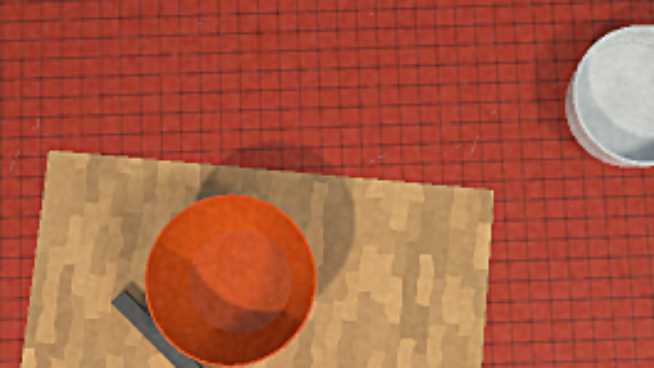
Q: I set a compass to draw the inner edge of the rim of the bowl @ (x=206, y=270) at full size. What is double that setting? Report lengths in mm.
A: approximately 92 millimeters
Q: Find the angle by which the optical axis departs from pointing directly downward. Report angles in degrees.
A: approximately 8°
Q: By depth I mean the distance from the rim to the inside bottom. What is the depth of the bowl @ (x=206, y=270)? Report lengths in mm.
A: approximately 35 millimeters
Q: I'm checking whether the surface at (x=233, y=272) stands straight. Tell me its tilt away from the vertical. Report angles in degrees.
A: approximately 90°
